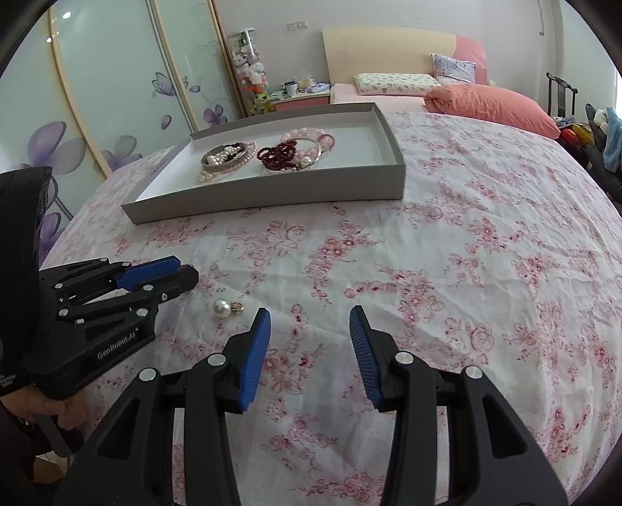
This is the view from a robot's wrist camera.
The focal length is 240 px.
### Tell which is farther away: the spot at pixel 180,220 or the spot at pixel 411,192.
the spot at pixel 180,220

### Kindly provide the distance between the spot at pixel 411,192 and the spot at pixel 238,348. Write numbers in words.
eighteen centimetres

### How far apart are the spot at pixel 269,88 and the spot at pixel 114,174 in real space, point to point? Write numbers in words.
one hundred eighty-three centimetres

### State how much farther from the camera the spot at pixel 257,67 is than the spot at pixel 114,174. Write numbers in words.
one hundred four centimetres

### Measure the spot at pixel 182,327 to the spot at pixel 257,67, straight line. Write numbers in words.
two hundred fifteen centimetres

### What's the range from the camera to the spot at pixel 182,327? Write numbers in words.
fifteen centimetres

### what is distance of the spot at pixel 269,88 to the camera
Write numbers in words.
one hundred seventy-nine centimetres

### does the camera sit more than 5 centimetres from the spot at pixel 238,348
yes

